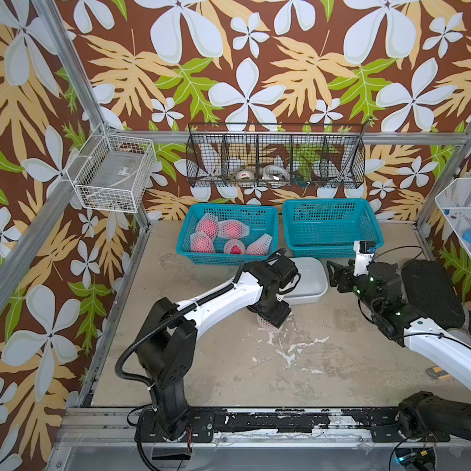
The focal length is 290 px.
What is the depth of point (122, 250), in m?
1.107
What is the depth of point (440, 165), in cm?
106.0
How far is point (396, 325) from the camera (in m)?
0.598
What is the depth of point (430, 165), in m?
1.053
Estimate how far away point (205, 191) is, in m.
1.156
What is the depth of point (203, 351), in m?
0.882
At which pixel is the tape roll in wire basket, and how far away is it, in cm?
(242, 174), 98.0 cm
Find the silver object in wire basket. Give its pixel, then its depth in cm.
(275, 172), 100.8 cm
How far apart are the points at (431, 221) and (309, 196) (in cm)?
52.7
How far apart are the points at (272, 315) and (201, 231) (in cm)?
49.9
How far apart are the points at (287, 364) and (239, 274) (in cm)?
41.7
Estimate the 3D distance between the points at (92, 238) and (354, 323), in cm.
88.4
